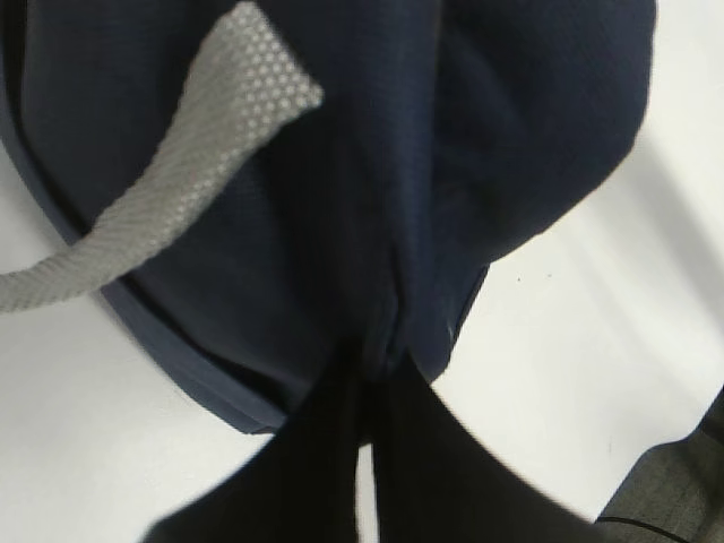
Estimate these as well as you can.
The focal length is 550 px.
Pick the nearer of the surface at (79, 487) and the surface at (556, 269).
The surface at (79, 487), by the look of it.
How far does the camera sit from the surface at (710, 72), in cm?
Roughly 52.5 centimetres.
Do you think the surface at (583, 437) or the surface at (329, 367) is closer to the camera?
The nearer one is the surface at (329, 367).
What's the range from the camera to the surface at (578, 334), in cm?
About 38.5 centimetres.
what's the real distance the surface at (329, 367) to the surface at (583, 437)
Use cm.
Somewhere around 31.9 centimetres.
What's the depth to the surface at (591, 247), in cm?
40.8 centimetres or so.
